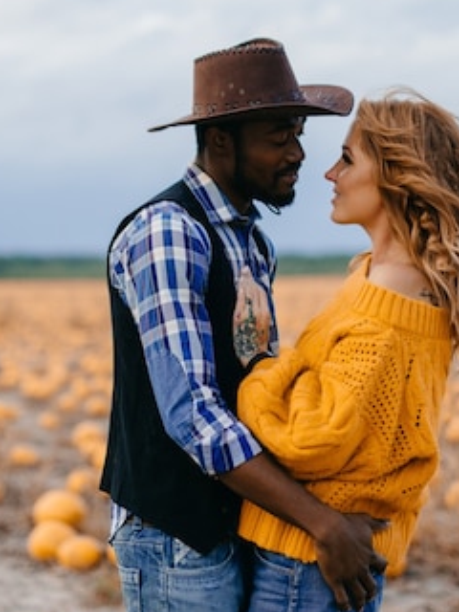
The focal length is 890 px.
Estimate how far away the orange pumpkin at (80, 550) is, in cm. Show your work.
Edges: (56, 552), (104, 552)
Actual size: about 34.4 cm
Size in the image = 104 - 56 = 48 px
Depth = focal length * actual size / size in the image = 890 * 34.4 / 48 = 637.8 cm
